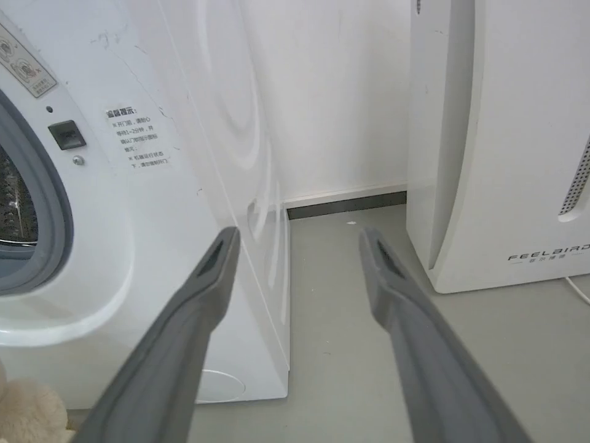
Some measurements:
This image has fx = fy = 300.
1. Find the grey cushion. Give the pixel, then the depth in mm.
I can't answer that: there isn't a grey cushion in the photo.
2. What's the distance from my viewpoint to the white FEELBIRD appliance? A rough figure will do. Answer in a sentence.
Relative to the camera, the white FEELBIRD appliance sits at a depth of 400 millimeters.
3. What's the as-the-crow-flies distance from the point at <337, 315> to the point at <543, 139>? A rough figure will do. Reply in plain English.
Straight-line distance, the point at <337, 315> to the point at <543, 139>: 452 millimeters.
